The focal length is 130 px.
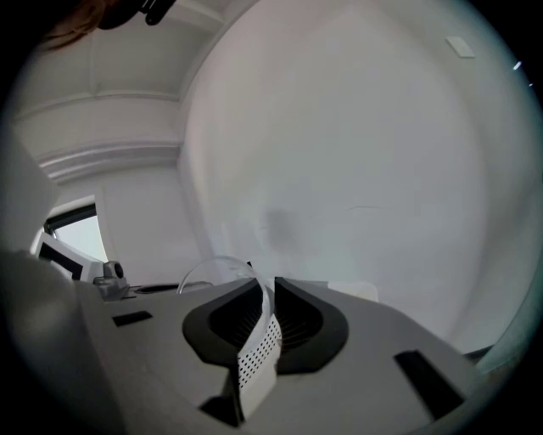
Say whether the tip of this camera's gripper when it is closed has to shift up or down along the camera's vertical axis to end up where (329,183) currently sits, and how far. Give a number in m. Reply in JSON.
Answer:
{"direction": "up", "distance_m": 0.153}

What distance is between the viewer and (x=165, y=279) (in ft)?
3.74

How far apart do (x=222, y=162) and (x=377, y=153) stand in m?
0.73

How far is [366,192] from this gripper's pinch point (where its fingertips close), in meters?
0.37

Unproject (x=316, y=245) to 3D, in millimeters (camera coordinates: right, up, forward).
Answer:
(171, -117, 466)

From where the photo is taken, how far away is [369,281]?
1.182 feet

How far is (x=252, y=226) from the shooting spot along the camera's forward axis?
0.67m

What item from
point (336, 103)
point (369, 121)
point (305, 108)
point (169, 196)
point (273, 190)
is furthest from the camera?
point (169, 196)

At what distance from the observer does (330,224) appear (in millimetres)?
415

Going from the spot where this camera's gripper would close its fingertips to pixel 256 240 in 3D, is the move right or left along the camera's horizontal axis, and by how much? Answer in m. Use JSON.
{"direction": "left", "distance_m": 0.076}

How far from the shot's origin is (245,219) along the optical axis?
0.69 meters

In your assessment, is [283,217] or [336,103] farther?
[283,217]

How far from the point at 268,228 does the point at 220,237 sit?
0.54 meters

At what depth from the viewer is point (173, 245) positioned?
4.209ft

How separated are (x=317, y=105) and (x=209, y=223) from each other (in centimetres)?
104.8

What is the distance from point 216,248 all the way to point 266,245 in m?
0.64

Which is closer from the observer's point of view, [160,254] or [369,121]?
[369,121]

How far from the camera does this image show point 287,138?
0.43m

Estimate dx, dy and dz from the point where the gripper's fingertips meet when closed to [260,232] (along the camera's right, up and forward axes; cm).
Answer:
(-5.4, -3.4, 54.1)

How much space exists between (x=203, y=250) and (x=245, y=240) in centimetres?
91.4

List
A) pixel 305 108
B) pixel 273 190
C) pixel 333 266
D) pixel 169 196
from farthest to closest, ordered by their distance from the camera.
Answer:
pixel 169 196
pixel 273 190
pixel 333 266
pixel 305 108

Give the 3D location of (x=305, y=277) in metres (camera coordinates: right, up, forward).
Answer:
(0.152, -0.279, 0.534)

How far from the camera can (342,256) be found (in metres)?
0.41

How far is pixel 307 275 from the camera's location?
0.53 m

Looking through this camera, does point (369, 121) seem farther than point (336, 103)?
No

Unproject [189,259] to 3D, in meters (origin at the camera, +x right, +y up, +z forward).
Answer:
(-1.025, -0.551, 1.393)

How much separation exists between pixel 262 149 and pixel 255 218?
0.33m
